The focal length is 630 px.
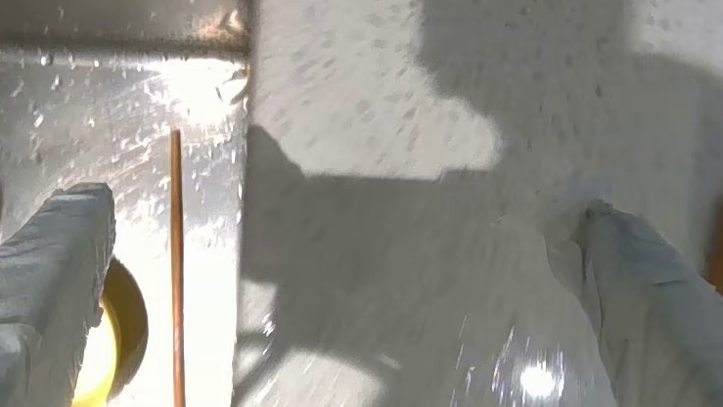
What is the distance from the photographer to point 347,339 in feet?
0.71

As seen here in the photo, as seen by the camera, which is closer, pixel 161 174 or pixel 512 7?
pixel 512 7

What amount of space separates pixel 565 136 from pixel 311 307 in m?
0.10

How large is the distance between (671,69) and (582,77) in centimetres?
2.9

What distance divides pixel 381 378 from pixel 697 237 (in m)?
0.12

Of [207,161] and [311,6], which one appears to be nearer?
[311,6]

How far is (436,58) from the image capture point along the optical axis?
0.736 feet

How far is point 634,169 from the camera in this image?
0.23m

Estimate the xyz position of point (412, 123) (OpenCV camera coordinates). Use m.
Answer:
(0.016, -0.027, 0.222)

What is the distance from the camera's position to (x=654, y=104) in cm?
22.7

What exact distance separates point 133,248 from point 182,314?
0.06 meters

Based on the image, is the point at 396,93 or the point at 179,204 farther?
the point at 179,204

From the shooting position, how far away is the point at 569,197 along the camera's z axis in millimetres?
223

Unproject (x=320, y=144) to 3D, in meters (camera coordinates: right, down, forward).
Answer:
(-0.015, -0.020, 0.220)

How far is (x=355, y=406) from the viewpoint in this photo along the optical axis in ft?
0.70

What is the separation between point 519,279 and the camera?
0.22 meters

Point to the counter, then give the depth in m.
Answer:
(441, 49), 0.225 m

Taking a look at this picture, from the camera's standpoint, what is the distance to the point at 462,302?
0.22 metres
